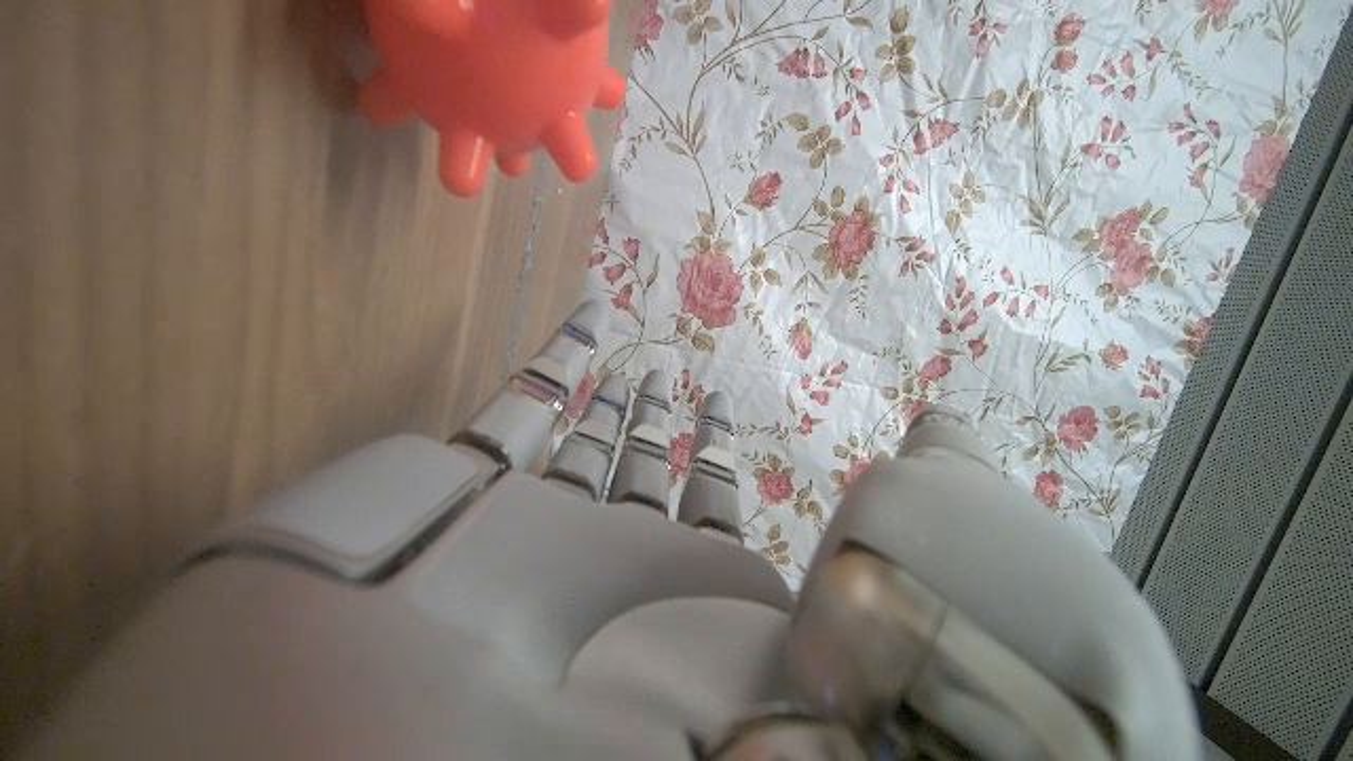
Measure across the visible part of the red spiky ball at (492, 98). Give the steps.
Real span ≈ 6.1 cm
Edges: (358, 98), (622, 98)
Span in pixels = 622 − 358 = 264 px
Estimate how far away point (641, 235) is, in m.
0.533
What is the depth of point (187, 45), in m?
0.070
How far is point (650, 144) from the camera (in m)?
0.517
